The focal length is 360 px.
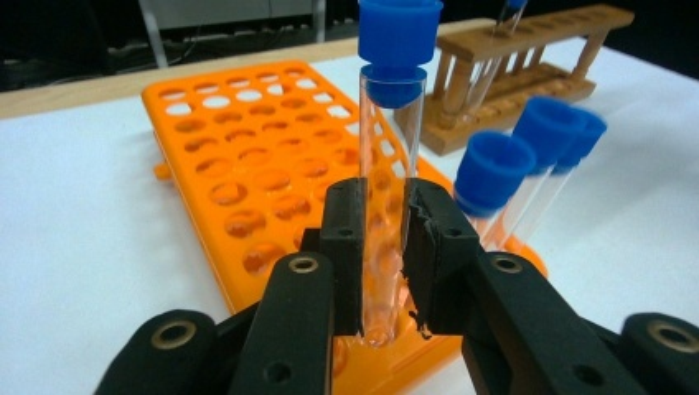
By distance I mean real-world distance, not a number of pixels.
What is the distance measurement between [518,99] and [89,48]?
159.5cm

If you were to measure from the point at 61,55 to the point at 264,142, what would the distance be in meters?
1.725

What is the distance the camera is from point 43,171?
24.3 cm

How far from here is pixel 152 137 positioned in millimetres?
280

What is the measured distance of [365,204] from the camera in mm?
78

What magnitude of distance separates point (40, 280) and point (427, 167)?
0.698ft

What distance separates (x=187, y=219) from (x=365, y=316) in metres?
0.164

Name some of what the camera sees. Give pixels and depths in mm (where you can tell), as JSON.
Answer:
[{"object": "clear test tube", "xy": [388, 165]}, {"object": "orange rack", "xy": [248, 155], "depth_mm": 198}]

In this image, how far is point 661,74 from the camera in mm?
465

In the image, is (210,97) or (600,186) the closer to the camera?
(210,97)

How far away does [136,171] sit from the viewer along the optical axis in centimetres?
25.0

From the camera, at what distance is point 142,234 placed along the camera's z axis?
0.210 meters

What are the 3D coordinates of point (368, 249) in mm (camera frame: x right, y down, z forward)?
(4, 12, 83)

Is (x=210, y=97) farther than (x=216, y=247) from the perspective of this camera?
Yes

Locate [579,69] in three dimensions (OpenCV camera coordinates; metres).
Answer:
(0.248, -0.139, 0.383)

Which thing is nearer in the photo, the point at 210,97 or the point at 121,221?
the point at 121,221

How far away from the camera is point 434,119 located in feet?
0.999

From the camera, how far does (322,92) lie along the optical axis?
0.843ft
